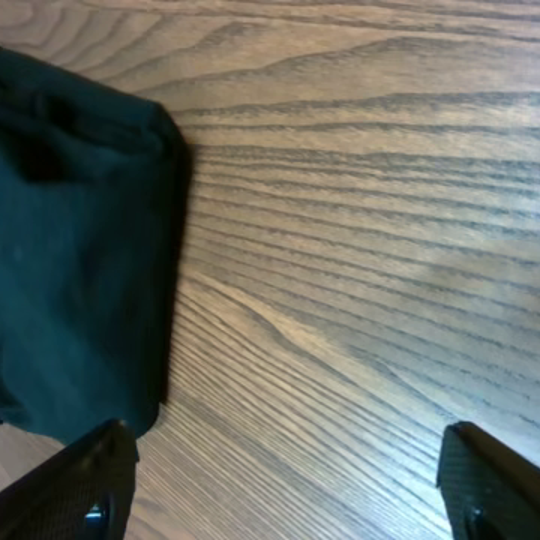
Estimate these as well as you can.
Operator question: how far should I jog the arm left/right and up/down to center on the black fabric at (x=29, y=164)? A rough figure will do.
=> left 13 cm, then up 2 cm
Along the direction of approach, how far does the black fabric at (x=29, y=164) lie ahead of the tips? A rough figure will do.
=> about 17 cm
